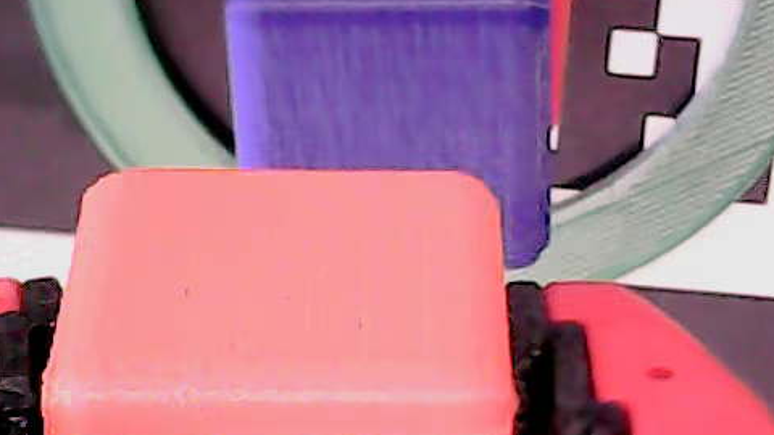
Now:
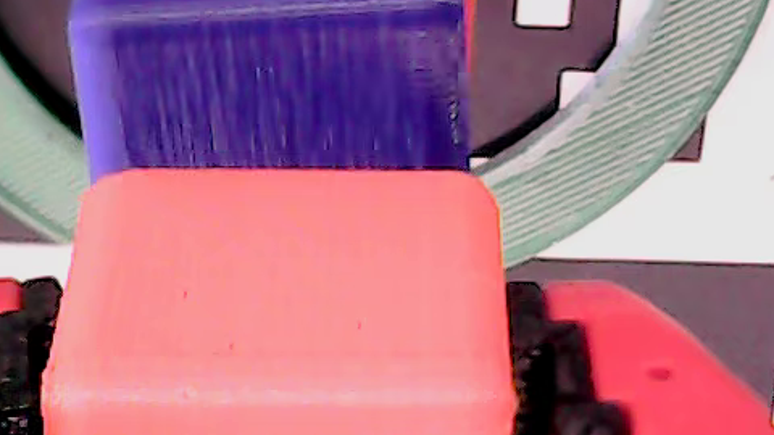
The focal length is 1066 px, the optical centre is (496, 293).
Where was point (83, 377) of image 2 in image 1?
moved
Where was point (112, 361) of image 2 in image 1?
moved
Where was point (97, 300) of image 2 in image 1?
moved
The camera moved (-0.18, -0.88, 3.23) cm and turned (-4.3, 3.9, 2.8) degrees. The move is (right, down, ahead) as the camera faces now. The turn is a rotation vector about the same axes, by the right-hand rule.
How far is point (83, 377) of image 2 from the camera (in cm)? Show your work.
Same point in image 1: it moved, so can't triangulate
Estimated depth ~ 9.5 cm
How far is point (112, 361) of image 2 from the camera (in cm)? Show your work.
Same point in image 1: it moved, so can't triangulate
Estimated depth ~ 9.6 cm
